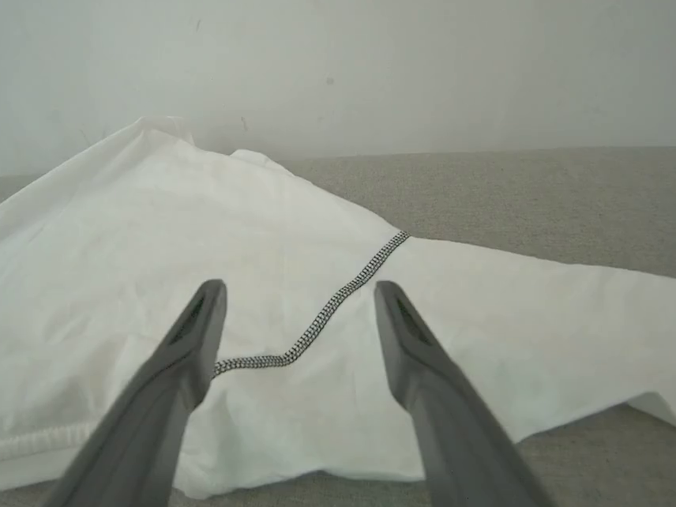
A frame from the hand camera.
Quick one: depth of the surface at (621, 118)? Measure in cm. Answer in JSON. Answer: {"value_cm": 48.2}
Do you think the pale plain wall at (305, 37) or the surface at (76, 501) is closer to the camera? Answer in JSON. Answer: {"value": "surface at (76, 501)"}
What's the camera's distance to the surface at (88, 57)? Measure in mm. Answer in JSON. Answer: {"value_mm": 477}
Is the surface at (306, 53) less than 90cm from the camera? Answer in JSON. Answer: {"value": true}
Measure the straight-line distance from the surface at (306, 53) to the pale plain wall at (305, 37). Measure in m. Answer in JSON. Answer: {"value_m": 0.018}
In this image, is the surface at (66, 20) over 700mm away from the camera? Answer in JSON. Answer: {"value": false}
